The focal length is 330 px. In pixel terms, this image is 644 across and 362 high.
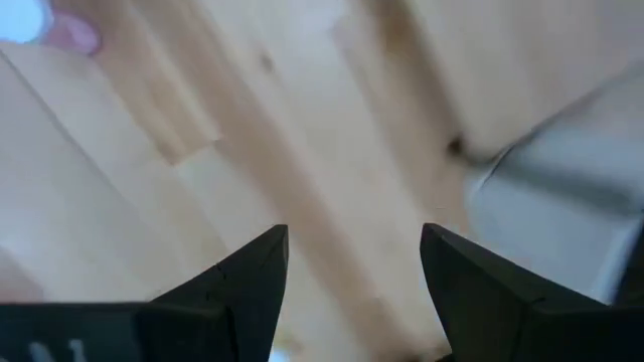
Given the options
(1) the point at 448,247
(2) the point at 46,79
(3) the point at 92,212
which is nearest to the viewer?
(1) the point at 448,247

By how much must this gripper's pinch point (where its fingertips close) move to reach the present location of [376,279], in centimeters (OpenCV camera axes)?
(3.6, 7.0, 19.2)

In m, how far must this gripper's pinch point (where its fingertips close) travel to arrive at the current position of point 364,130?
0.167

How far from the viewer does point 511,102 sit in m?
0.229

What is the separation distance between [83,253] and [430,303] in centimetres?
30.4

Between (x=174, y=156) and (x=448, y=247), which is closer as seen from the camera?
(x=448, y=247)

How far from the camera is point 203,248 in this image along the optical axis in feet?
0.867

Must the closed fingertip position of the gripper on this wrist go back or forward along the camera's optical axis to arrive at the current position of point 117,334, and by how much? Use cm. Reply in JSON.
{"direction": "back", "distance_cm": 7.3}

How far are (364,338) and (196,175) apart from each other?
0.718ft

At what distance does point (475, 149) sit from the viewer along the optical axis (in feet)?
0.772

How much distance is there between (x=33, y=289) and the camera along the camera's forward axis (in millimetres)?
247

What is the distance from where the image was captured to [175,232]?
0.257m

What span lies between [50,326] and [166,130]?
0.224 meters

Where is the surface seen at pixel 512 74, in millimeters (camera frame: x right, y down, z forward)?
(129, -75, 225)

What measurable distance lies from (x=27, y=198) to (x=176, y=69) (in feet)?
0.463

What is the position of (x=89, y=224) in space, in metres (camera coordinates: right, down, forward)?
(-0.178, 0.031, 0.243)

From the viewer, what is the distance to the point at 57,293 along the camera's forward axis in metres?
0.251

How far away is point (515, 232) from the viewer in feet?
0.754

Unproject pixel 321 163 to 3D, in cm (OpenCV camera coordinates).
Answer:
(-0.4, -1.6, 26.4)

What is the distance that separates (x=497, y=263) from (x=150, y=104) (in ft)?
0.779

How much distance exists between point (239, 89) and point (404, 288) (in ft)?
0.748

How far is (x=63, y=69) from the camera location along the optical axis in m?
0.214

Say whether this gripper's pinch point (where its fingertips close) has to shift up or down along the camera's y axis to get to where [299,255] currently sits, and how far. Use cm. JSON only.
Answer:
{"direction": "down", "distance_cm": 4.4}

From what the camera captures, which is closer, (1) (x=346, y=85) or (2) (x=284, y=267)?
(2) (x=284, y=267)

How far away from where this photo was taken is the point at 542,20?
218 millimetres

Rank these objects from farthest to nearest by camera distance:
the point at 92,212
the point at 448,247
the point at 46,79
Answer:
the point at 92,212 → the point at 46,79 → the point at 448,247
